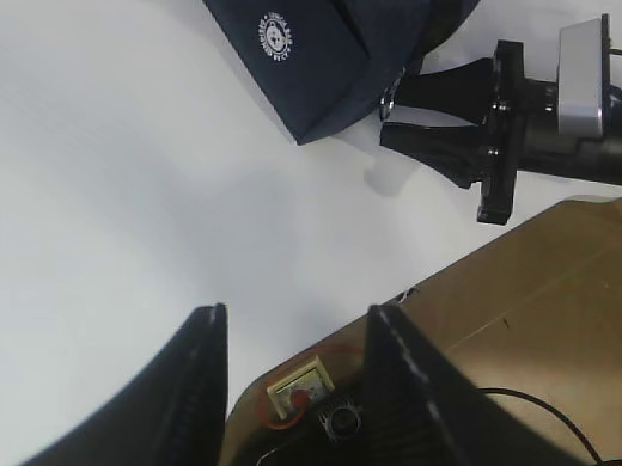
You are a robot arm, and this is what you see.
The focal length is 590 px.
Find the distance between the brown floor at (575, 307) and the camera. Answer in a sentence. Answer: It's roughly 53.1 inches from the lens.
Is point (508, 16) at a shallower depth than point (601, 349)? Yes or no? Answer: Yes
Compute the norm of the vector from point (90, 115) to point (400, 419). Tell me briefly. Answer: Estimated: 16.8 inches.
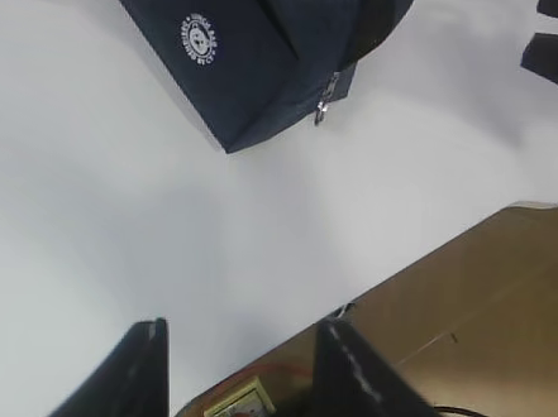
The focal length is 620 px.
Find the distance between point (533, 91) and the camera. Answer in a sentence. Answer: It's roughly 22.7 inches from the lens.
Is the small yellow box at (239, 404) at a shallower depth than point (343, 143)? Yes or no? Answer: No
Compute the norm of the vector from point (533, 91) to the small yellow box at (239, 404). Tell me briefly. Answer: Estimated: 31.7 inches.
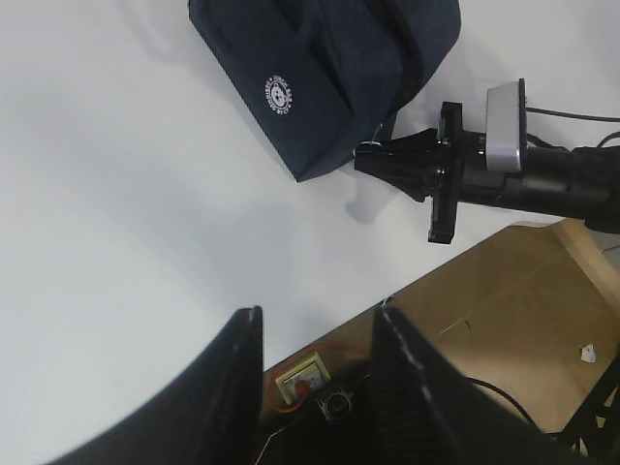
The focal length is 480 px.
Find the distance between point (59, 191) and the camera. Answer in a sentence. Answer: It's roughly 17.4 inches from the lens.
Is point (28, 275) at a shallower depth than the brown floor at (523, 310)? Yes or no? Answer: Yes
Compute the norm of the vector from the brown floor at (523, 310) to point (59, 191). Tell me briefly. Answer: Estimated: 49.1 inches.
